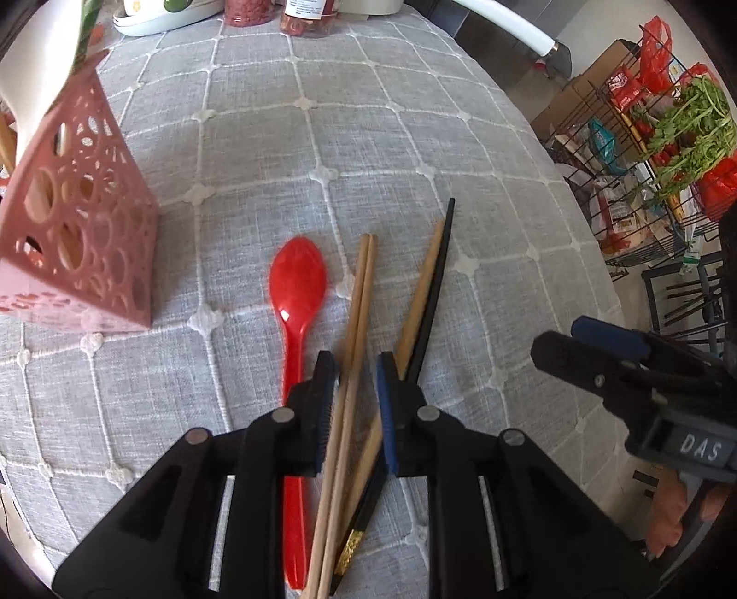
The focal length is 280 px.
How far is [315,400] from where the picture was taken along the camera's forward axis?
86mm

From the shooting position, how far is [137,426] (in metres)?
0.092

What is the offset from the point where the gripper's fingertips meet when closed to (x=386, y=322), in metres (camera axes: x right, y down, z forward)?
(0.015, -0.019, 0.007)

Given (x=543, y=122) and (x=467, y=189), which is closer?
(x=467, y=189)

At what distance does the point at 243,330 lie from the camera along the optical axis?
120mm

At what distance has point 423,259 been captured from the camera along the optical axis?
0.505 feet

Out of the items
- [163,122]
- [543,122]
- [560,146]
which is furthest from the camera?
[543,122]

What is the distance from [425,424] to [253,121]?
0.622 ft

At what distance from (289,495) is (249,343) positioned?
0.073 meters

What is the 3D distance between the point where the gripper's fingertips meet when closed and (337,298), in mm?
32

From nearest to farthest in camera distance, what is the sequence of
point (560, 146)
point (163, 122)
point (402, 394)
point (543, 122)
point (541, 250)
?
point (402, 394), point (163, 122), point (541, 250), point (560, 146), point (543, 122)

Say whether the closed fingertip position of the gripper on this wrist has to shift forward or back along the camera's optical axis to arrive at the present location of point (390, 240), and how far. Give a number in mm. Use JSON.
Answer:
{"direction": "forward", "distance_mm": 21}

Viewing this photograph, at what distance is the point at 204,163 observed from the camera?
0.449ft

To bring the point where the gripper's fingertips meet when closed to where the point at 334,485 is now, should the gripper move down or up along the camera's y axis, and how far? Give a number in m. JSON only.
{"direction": "down", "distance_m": 0.053}

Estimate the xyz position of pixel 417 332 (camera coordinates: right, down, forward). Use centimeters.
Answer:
(3.0, 2.1, 13.7)

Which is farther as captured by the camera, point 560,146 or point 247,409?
point 560,146

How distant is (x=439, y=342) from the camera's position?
0.141 meters

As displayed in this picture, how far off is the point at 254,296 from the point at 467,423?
0.415 feet

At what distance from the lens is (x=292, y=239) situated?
137mm

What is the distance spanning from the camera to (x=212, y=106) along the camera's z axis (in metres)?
0.149

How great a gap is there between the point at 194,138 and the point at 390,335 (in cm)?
16.8

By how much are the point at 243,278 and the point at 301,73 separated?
179 mm

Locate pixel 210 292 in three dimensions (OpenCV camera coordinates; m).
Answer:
(-0.068, 0.001, 0.120)

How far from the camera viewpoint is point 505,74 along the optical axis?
2.236 ft

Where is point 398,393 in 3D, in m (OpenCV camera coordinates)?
(0.014, 0.034, 0.088)

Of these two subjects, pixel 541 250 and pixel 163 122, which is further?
pixel 541 250

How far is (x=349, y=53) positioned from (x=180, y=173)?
0.200 m
